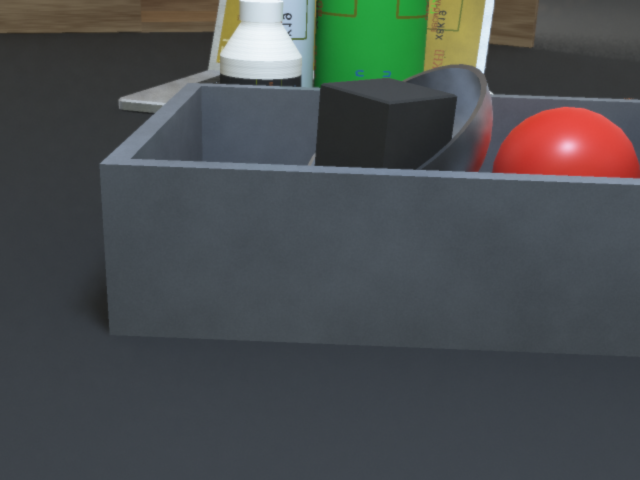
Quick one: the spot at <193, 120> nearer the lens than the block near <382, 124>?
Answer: Nope.
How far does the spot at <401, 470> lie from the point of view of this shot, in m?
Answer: The distance from the camera to the spot at <401, 470> is 0.266 metres.
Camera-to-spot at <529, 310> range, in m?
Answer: In this image, the depth of the spot at <529, 310> is roughly 0.341 metres.
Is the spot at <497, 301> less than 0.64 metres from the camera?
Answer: Yep.
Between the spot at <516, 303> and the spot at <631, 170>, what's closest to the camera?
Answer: From the camera's viewpoint, the closer of the spot at <516, 303> and the spot at <631, 170> is the spot at <516, 303>.
